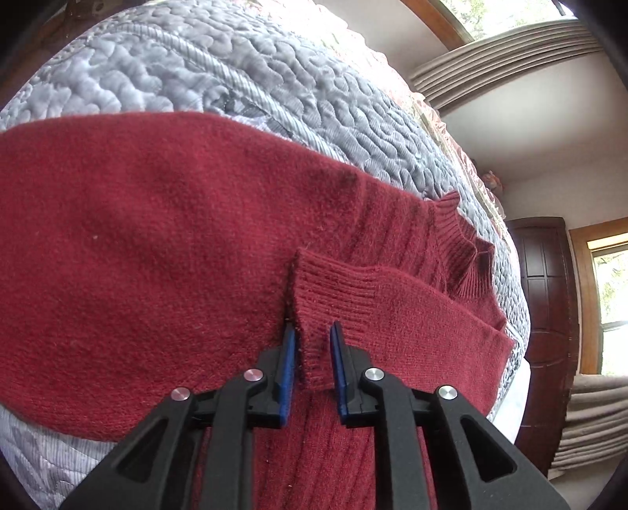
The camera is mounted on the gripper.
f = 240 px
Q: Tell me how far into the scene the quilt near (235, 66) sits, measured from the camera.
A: 12.5 cm
